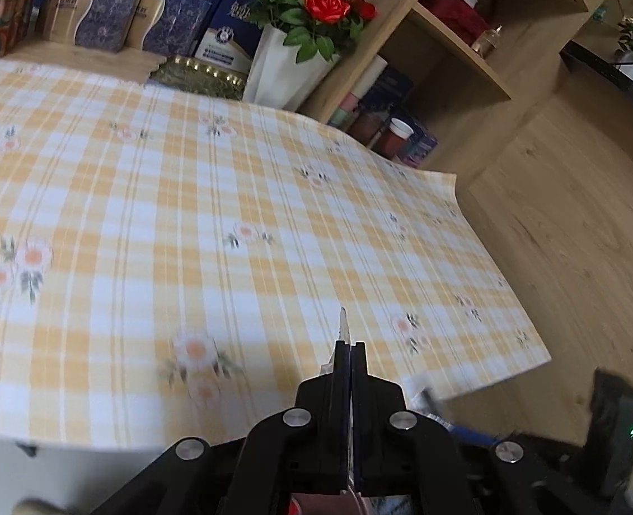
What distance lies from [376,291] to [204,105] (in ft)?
1.405

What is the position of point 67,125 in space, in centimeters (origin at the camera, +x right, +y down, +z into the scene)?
(-33.0, -17.1, 33.8)

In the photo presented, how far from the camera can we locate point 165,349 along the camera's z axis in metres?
0.255

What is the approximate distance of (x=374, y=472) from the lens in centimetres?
6.4

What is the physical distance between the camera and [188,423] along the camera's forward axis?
224 millimetres

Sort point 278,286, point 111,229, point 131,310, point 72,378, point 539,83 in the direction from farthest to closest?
point 539,83 > point 278,286 > point 111,229 > point 131,310 > point 72,378

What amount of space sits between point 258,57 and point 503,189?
737mm

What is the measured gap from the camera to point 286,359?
1.018 feet

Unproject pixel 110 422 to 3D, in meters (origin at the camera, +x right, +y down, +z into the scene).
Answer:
(-0.149, 0.114, 0.192)

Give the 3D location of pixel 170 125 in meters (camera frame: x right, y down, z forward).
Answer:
(-0.219, -0.193, 0.453)

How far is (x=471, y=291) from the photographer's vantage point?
0.612 m

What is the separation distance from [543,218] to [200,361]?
2.857ft

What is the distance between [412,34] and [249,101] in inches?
23.18

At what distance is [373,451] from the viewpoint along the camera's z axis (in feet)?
0.228

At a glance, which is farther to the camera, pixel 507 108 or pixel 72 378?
pixel 507 108

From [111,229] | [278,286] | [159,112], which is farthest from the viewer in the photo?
[159,112]

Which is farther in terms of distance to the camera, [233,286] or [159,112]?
[159,112]

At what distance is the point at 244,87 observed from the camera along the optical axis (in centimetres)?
73.5

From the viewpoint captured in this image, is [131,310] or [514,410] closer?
[131,310]

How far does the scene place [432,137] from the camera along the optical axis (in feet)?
3.088

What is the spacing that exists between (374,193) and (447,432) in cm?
61.3

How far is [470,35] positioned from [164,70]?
2.583ft

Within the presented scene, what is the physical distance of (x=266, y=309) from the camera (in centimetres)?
33.8
